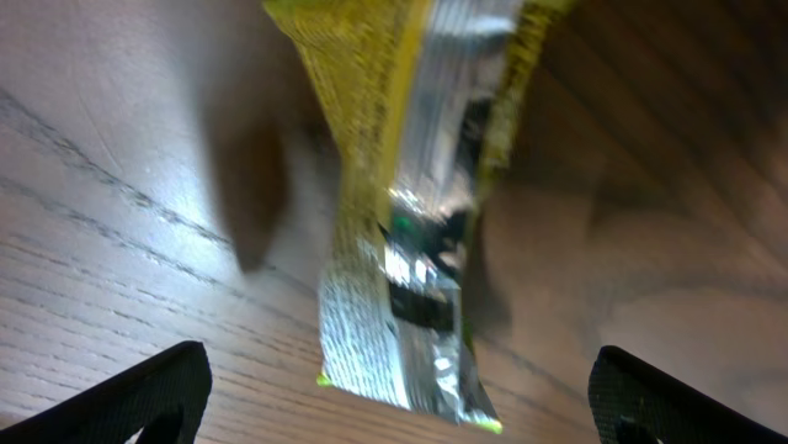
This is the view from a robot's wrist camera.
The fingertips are 3.1 cm off the tabletop.
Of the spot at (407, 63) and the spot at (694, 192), the spot at (407, 63) is higher.
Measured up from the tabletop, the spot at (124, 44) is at 0.0 cm.
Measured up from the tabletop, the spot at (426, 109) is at 3.8 cm.
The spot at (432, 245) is 4.2 cm above the tabletop.
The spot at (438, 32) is 3.3 cm above the tabletop.
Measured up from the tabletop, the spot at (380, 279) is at 3.8 cm.
